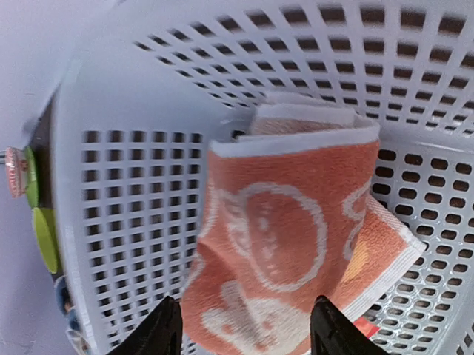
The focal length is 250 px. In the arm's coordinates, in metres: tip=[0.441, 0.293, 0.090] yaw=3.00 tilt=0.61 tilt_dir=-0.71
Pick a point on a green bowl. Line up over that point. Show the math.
Green bowl: at (43, 216)
Spot straight below the gripper: (305, 246)
Error right in the picture ≈ -0.363 m
Error up in the picture ≈ -0.020 m, ignoring height (the point only appears above the landing spot because of the viewpoint)
Picture right, in the arm's axes = (cos(yaw), sin(yaw)) = (cos(3.00), sin(3.00)) = (-0.990, 0.141)
Picture up, in the arm's axes = (-sin(yaw), cos(yaw)) = (-0.141, -0.990)
Move = error right × picture right + error up × picture up = -0.363 × (-0.990, 0.141) + (-0.020) × (-0.141, -0.990) = (0.362, -0.031) m
Goal = tip + move = (0.441, 0.293) + (0.362, -0.031) = (0.803, 0.262) m
Distance to move = √(0.362² + (-0.031)²) = 0.363 m
Already lined up (within 0.02 m)? 0.363 ≥ 0.02, so no
